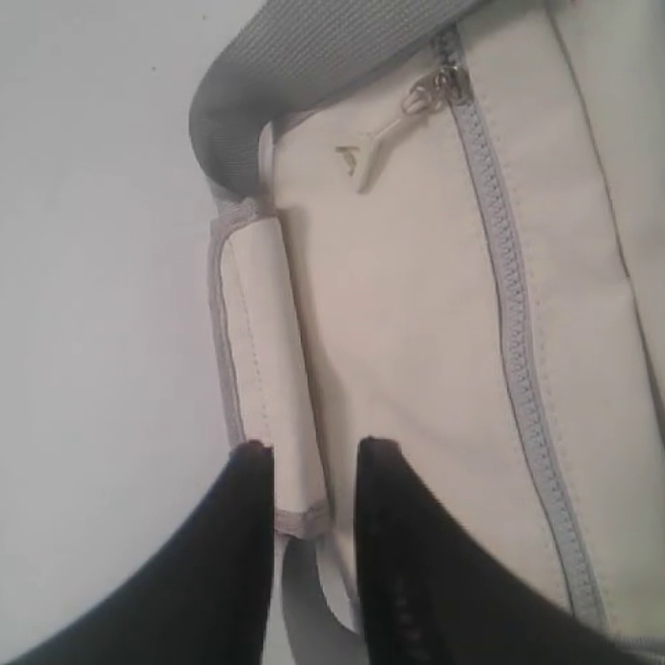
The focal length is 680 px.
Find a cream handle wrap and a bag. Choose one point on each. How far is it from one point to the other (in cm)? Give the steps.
Cream handle wrap: pixel (265, 348), depth ≈ 25.5 cm
Bag: pixel (416, 306), depth ≈ 23.5 cm
Offset in the image plane ≈ 5.6 cm
Depth offset = 25.5 − 23.5 = 2.0 cm
Total distance = √(offset in the image plane² + depth offset²) = √(5.6² + 2.0²) = 5.9 cm
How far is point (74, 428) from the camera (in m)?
0.282
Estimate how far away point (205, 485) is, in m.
0.274
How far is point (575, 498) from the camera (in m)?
0.201
